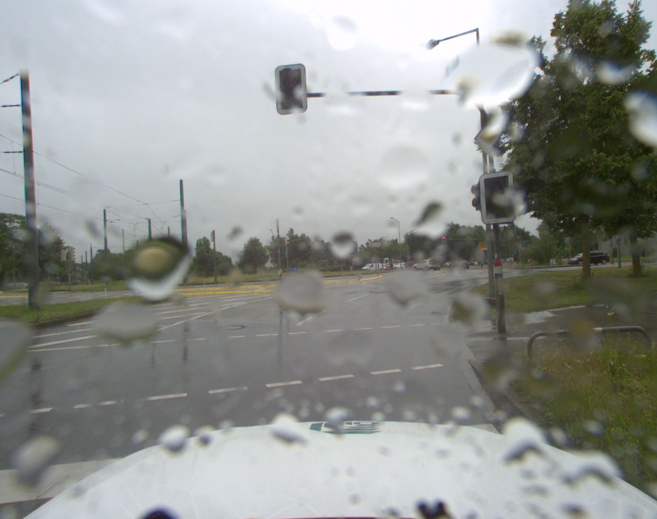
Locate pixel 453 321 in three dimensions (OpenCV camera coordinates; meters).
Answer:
(3.17, 1.56, 10.53)

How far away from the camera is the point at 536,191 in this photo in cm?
1619

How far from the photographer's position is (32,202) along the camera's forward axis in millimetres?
14850

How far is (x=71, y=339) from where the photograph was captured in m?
9.14

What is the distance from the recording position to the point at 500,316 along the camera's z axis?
34.0 ft

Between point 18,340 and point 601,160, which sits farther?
point 601,160

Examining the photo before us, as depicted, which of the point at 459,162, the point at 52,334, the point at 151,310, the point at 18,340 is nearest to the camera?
the point at 459,162

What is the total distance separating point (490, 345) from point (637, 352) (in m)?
2.61

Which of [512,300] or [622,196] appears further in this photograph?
[622,196]

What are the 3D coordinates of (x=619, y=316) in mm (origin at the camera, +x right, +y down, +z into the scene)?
(6417, 1254, 9095)

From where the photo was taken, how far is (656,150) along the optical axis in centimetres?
1300

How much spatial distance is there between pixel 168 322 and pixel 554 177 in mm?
13837

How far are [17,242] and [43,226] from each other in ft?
21.4

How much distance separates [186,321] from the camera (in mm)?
11590

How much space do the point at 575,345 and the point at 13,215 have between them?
93653 mm

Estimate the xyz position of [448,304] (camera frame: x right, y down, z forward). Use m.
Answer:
(4.10, 1.52, 14.18)

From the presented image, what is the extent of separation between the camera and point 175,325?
10.7 metres

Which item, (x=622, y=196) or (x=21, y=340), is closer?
(x=21, y=340)

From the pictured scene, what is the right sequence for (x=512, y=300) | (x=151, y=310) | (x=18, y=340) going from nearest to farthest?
(x=18, y=340) < (x=512, y=300) < (x=151, y=310)

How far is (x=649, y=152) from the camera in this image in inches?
575

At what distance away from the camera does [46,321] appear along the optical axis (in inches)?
441

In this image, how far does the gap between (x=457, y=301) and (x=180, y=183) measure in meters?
28.3

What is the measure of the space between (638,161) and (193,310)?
15.7 meters
